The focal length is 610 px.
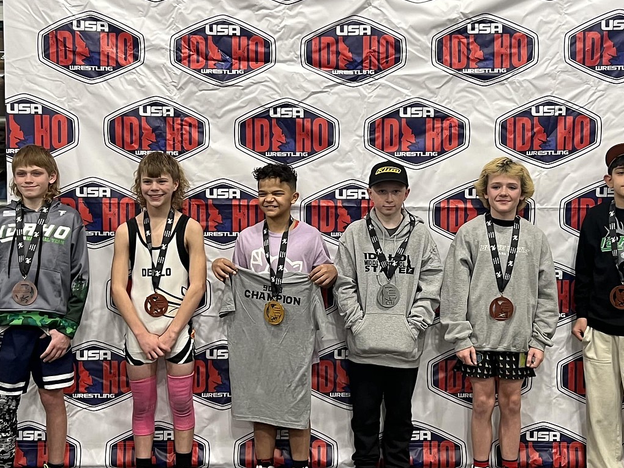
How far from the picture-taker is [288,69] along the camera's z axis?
3123 mm

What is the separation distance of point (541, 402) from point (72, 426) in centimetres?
247

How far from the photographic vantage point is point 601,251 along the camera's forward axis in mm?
2908

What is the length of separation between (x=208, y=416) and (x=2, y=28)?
2490 millimetres

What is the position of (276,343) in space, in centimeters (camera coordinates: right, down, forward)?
(-17, 53, 292)

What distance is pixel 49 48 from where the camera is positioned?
3137 mm

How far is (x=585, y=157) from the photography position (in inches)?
122

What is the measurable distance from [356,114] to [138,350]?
1596 millimetres

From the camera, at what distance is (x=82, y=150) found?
3.16 m

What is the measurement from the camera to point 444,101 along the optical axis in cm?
312

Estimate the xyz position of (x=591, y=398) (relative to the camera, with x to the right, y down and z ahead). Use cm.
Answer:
(138, 81, 294)

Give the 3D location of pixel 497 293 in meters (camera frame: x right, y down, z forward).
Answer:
(0.89, 0.28, 2.88)

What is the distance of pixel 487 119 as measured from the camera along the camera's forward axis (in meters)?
3.11

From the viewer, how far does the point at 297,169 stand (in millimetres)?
3144

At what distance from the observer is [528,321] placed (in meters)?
2.85

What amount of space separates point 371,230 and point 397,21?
1092mm

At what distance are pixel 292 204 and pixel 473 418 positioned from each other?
1411 millimetres

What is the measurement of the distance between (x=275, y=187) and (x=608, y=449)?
208 centimetres
